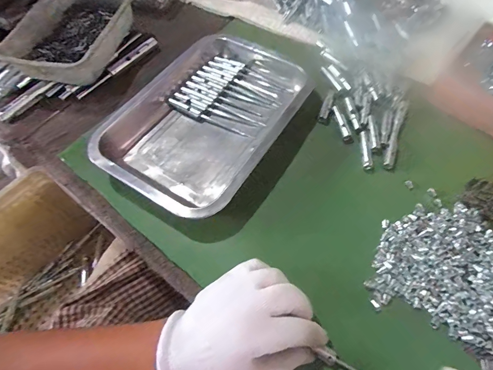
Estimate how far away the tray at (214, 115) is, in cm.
41.5
